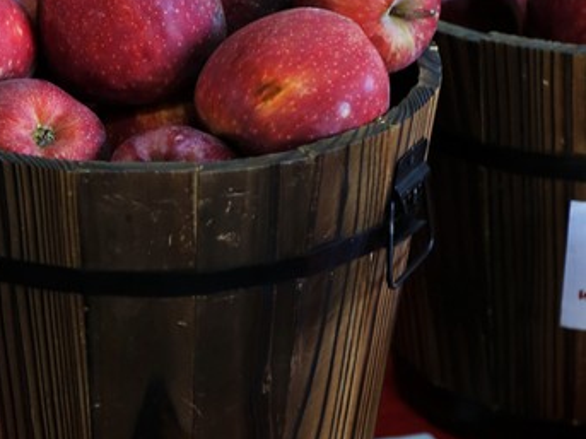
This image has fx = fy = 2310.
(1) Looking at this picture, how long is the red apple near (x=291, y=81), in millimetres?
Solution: around 84 mm
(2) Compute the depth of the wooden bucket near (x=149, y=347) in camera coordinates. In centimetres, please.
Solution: around 99 cm
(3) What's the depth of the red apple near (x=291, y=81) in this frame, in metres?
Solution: around 1.01 m
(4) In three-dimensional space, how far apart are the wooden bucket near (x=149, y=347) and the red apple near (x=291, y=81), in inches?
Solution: around 5 in
